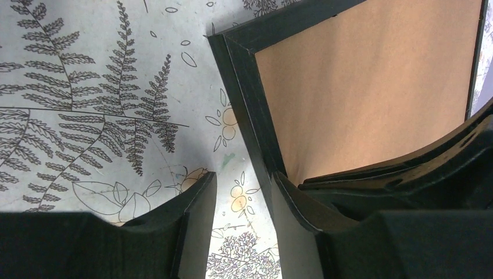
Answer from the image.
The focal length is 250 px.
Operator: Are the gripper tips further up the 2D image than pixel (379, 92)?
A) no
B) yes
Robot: A
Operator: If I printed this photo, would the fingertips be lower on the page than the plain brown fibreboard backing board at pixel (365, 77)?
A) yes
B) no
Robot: A
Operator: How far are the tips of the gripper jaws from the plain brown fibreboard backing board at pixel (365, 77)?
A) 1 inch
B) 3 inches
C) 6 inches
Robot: C
